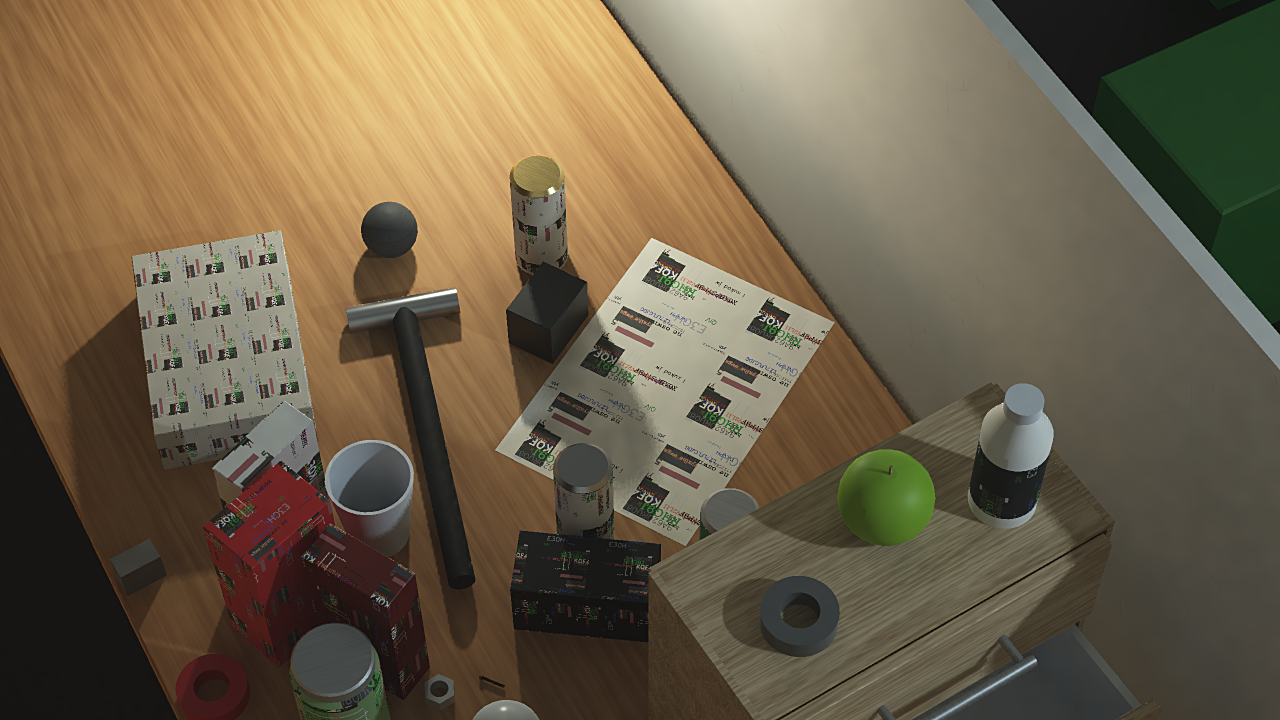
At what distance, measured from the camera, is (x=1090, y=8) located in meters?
3.694

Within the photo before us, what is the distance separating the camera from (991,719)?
2144mm

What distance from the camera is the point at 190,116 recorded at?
8.396 ft

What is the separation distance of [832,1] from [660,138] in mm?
304

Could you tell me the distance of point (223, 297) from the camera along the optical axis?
2.349 meters

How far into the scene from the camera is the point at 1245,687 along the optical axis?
2111 mm

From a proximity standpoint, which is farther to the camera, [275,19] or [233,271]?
[275,19]

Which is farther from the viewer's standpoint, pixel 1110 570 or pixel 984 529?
pixel 1110 570

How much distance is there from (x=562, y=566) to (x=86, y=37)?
88.3 centimetres

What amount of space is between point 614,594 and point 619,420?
24.5 cm

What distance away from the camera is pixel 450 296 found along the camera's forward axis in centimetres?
239.1

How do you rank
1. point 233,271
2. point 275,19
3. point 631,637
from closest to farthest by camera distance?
1. point 631,637
2. point 233,271
3. point 275,19

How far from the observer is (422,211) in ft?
8.154

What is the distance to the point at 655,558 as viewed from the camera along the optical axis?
2.164 meters

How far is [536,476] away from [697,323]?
23.6cm

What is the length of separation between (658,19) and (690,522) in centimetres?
72.6

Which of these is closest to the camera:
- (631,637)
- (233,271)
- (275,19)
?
(631,637)

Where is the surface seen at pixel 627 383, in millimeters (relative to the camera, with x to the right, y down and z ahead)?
(-12, 23, 2362)

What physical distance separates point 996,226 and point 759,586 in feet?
1.489

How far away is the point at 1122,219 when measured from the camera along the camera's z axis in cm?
196.7

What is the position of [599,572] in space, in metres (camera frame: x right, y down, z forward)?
(-0.036, 0.189, 2.156)

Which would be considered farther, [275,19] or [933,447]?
[275,19]

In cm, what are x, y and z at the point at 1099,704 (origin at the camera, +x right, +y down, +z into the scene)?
(39.8, 29.8, 210.1)
